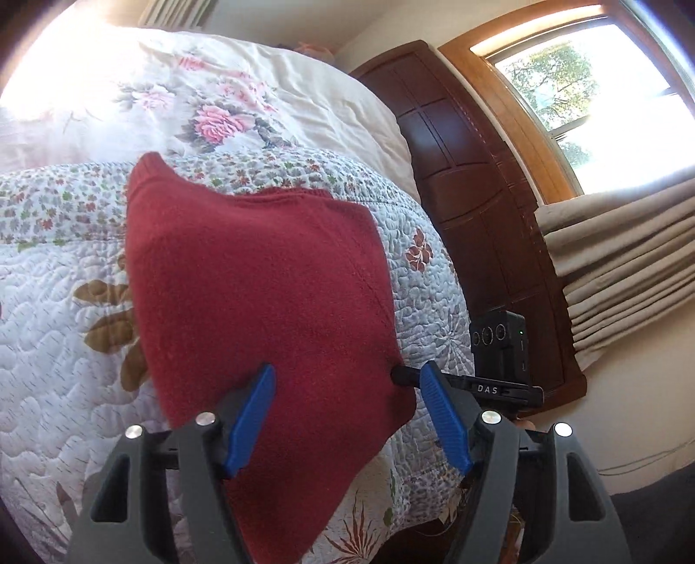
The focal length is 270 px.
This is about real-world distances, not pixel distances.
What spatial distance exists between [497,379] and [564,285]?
77.5 cm

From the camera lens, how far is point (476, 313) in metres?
0.906

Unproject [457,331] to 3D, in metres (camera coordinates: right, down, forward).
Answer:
(0.221, 0.072, 0.502)

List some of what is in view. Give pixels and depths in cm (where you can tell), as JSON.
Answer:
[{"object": "quilted bedspread", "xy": [56, 325]}, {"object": "cream floral cover", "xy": [217, 108], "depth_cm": 46.0}, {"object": "dark red knit garment", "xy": [260, 282]}, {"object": "dark wooden bed board", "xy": [478, 217], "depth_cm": 87.8}, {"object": "window", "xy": [586, 86]}]

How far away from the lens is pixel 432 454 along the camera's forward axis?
406mm

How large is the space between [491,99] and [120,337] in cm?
136.3

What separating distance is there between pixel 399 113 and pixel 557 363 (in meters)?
1.219

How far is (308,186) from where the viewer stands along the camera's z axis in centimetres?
32.9

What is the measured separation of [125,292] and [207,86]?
2.136ft

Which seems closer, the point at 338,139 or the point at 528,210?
the point at 338,139

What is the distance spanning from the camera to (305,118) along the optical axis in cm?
62.9

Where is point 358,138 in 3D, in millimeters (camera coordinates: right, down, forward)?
(34, -490, 726)

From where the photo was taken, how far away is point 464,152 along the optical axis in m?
0.876

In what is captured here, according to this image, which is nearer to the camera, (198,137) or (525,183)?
(198,137)

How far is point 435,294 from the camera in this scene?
1.522ft

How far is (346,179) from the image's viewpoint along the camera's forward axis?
0.365 meters

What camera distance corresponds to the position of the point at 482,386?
0.208 m

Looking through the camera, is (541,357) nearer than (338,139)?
No
